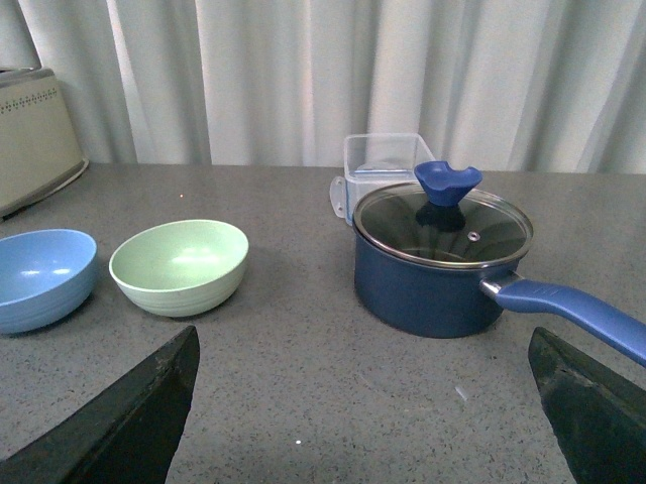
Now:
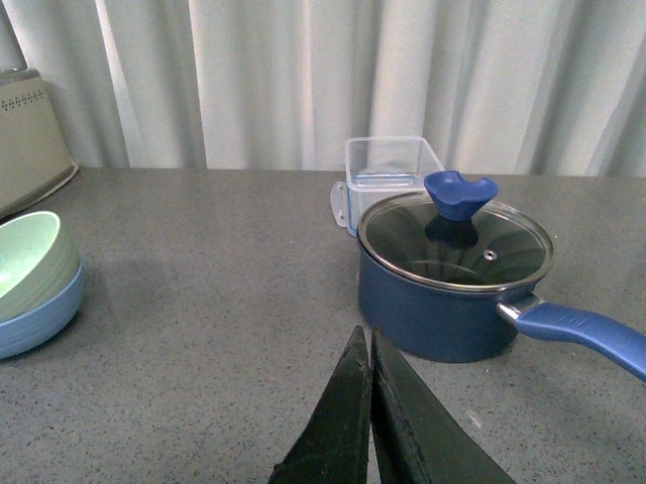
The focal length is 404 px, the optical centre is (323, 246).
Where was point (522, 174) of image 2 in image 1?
[514, 171]
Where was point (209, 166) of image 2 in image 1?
[214, 162]
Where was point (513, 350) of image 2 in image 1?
[497, 327]
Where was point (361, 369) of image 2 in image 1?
on the gripper
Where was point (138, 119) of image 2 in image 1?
[146, 116]
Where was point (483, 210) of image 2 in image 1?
[471, 199]
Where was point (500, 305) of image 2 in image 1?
[483, 281]
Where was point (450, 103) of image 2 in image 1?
[445, 102]
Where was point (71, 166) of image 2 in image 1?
[81, 162]
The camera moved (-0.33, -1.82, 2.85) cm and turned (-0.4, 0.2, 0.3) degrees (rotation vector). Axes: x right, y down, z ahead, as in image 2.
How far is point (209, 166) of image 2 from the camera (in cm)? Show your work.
Same point in image 1: (214, 162)
Lens distortion: small
Corrected for the turn = (214, 162) rotated by (0.4, -0.2, -0.3) degrees = (212, 160)
Disparity in y = 160 - 166 = -6 px, too small to triangulate
Depth by eye ~ 75.1 cm
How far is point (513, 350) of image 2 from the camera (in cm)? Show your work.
Same point in image 1: (497, 327)
Lens distortion: small
Corrected for the turn = (497, 327) rotated by (0.4, -0.2, -0.3) degrees = (496, 323)
Disparity in y = 323 - 350 = -27 px
Pixels from centre = 323 - 246 = 77 px
Depth = (focal length * move down - pixels from centre * move ahead) / disparity = (404 * (-1.82) - 77 * 2.85) / (-27) = (-735.28 - 219.45) / (-27) = -954.73 / (-27) = 35.4 cm
